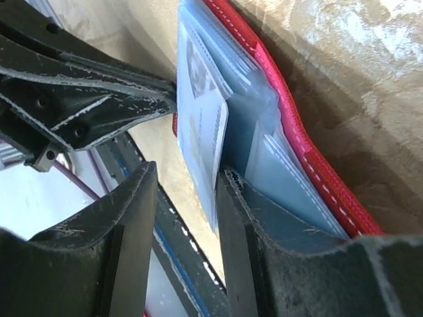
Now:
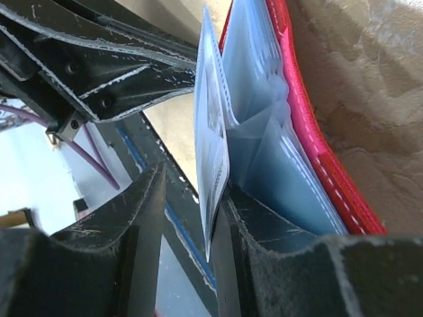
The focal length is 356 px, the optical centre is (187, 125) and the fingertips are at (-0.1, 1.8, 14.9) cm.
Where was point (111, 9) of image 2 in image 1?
[72, 45]
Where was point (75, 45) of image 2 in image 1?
[37, 82]
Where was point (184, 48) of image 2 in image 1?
[141, 77]
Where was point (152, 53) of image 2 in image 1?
[110, 84]
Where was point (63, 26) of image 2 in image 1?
[25, 66]
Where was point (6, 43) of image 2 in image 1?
out of view
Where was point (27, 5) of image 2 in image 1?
out of view
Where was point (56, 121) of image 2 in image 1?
[32, 153]
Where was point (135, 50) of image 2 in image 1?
[94, 83]
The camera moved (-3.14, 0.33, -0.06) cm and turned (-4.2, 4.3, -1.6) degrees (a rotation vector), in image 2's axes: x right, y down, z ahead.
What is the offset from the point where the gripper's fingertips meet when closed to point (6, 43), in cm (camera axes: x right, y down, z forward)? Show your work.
Same point in image 1: out of view, so can't triangulate
Estimated depth ≈ 17.3 cm
Right of the camera ≈ -8.9 cm
Down from the camera ≈ -4.1 cm
From the fingertips = (right, down, depth) - fingertips = (-8.9, -4.1, 17.3) - (-0.1, 1.8, 14.9) = (-8.8, -5.9, 2.4) cm
Would closing now pinch that exact spot? no
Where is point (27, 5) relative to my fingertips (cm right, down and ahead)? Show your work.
Same point in image 1: out of view, so can't triangulate
Estimated depth ≈ 16.5 cm
Right of the camera ≈ -7.5 cm
Down from the camera ≈ -5.7 cm
From the fingertips = (right, down, depth) - fingertips = (-7.5, -5.7, 16.5) - (-0.1, 1.8, 14.9) = (-7.4, -7.5, 1.6) cm
Would closing now pinch that exact spot? no
